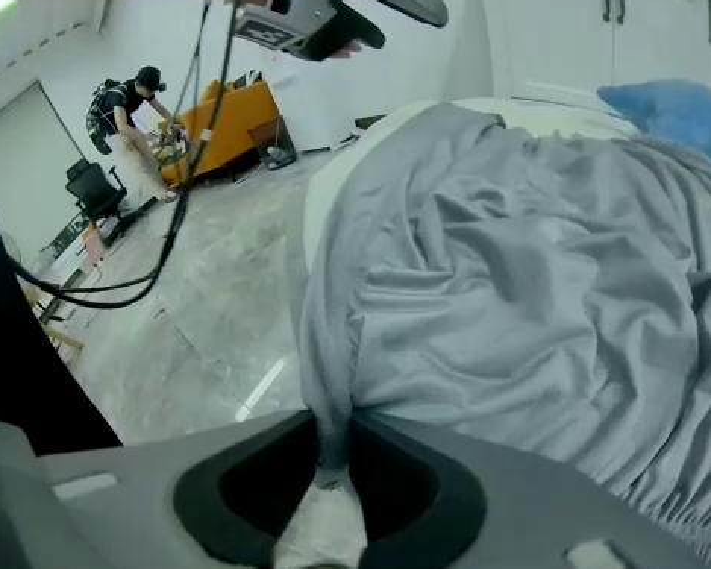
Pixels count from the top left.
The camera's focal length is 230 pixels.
| point column 197, row 258 compared to point column 537, row 298, nearer | point column 537, row 298 |
| camera-to-point column 229, row 445 distance | 5.7 cm |
| point column 229, row 445 → point column 537, row 298 length | 15.4 cm |
| point column 158, row 284 distance to camera | 68.7 cm |
| camera depth of point column 249, row 137 | 119.6 cm |
| far object point column 249, row 449 vs point column 541, row 287 | point column 541, row 287 |
